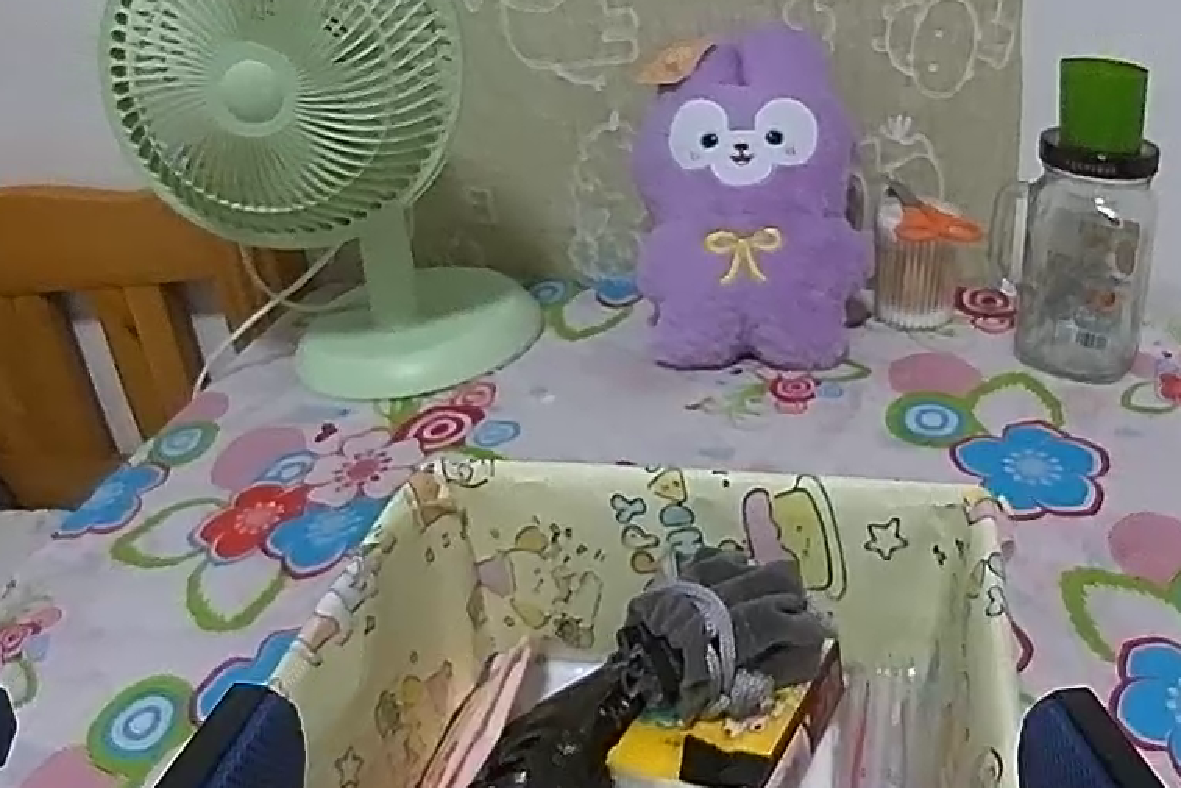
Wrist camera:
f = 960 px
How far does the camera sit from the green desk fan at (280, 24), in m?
Close to 0.432 metres.
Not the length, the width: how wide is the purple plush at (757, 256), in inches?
Probably around 4.7 inches.
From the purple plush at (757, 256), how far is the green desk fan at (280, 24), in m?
Straight line: 0.298 metres.
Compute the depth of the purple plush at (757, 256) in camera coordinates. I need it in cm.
Close to 55.3 centimetres.
